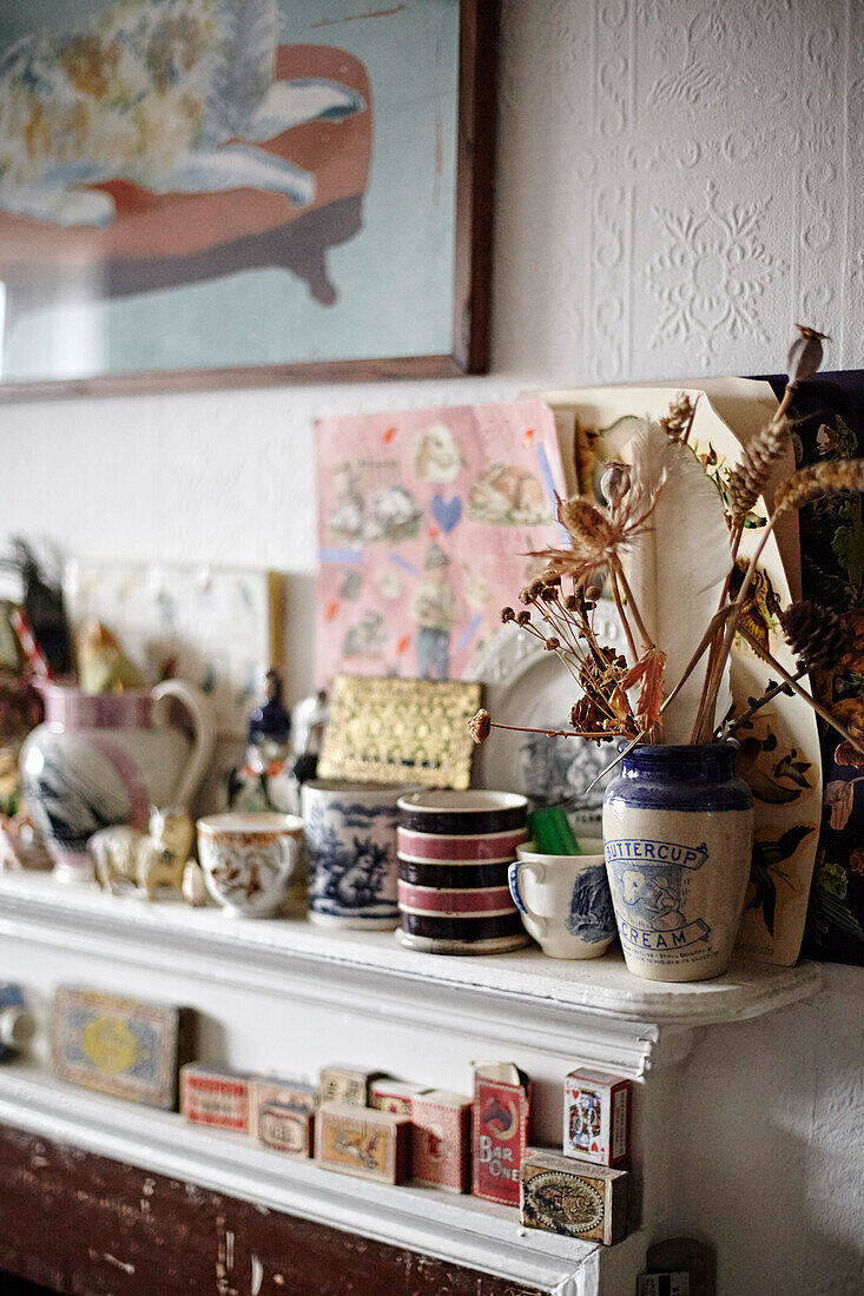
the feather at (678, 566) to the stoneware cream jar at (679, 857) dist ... 6.0 inches
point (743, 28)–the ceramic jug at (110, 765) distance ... 22.6 inches
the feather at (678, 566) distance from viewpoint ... 39.3 inches
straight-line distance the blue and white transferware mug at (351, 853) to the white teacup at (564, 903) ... 5.4 inches
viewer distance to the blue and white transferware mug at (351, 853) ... 42.7 inches
